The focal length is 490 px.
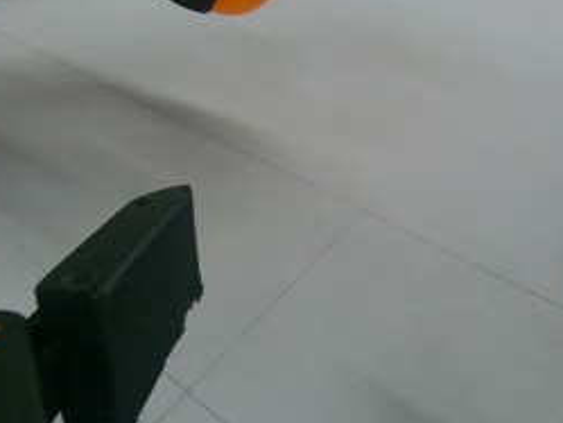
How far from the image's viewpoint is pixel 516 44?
0.282m

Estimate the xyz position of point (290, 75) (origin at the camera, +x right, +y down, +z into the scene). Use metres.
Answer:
(0.006, -0.077, 0.276)

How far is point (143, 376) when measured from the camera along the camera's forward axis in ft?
0.254

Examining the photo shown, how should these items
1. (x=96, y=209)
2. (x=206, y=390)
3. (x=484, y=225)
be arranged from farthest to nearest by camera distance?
(x=96, y=209)
(x=484, y=225)
(x=206, y=390)

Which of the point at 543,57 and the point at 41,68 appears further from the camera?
the point at 41,68

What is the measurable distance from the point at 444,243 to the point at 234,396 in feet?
0.300

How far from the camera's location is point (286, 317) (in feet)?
0.544

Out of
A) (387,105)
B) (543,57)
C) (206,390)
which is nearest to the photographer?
(206,390)

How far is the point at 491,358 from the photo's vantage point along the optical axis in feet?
0.482

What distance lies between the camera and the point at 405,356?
15.1cm

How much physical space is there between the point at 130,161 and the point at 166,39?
0.404 feet

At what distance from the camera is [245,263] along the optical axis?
184 millimetres

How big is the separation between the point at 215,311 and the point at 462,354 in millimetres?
82

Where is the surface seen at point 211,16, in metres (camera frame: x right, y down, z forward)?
(-0.047, -0.134, 0.340)

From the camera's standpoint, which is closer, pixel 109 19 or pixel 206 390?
pixel 206 390

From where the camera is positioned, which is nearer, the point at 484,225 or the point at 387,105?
the point at 484,225

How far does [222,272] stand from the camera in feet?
0.598

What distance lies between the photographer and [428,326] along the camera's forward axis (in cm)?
15.7

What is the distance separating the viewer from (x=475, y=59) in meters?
0.273

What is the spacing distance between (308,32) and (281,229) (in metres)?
0.172

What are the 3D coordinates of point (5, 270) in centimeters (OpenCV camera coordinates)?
(-10.0, 2.1, 19.4)

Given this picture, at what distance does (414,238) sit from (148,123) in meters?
0.147

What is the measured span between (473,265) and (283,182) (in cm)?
8.6
